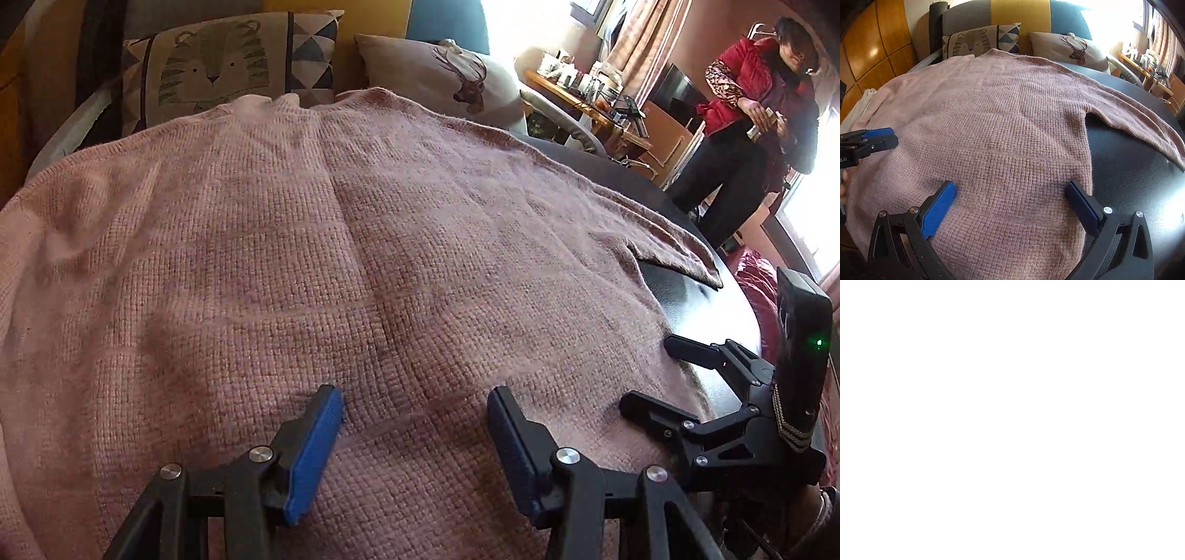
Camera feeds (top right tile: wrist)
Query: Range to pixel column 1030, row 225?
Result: 93 mm
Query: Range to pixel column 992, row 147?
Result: 139 mm
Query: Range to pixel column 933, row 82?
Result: 245 mm
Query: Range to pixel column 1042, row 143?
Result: 141 mm
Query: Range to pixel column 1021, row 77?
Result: 228 mm
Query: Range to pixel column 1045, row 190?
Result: 112 mm
